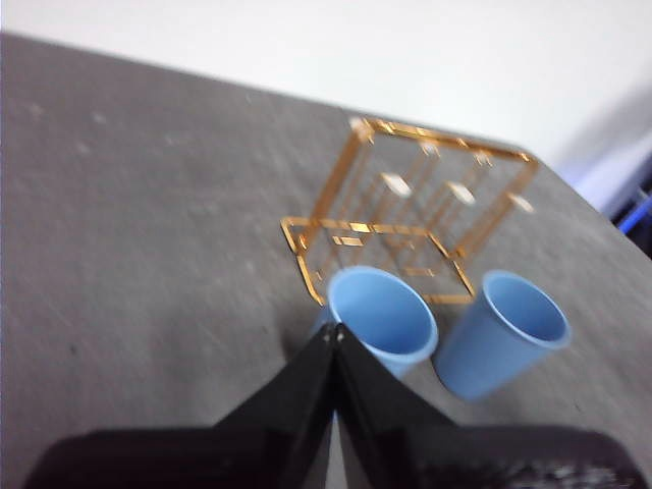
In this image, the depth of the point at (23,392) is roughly 29 cm.
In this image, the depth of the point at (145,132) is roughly 55 cm.
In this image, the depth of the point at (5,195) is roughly 40 cm.
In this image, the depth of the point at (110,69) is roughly 62 cm.
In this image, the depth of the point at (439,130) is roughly 98 cm.
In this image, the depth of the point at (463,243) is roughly 65 cm.
